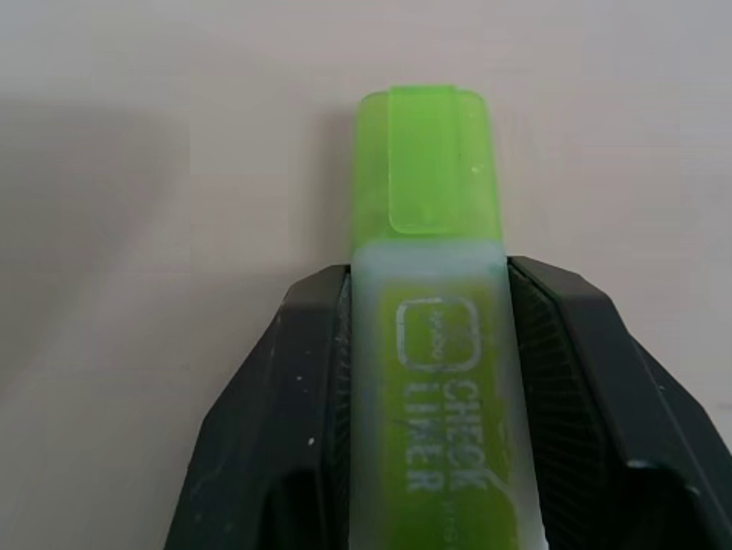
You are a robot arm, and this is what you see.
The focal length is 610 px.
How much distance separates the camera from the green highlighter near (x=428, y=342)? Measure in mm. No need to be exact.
83

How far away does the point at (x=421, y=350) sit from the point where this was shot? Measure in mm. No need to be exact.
82

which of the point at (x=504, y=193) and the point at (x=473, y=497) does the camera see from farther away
point at (x=504, y=193)

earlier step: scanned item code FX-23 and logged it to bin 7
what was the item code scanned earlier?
it was FX-23

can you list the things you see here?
a green highlighter and two black gripper fingers over a pale surface.

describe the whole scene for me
a black gripper is holding a green highlighter between its two fingers, with the cap pointing away from the camera. the highlighter has a clear-looking body with white printing on it. behind it is a plain, pale surface with some soft shadows on the left.

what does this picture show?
it shows a green highlighter held between the two black fingers of a gripper above a plain light surface.

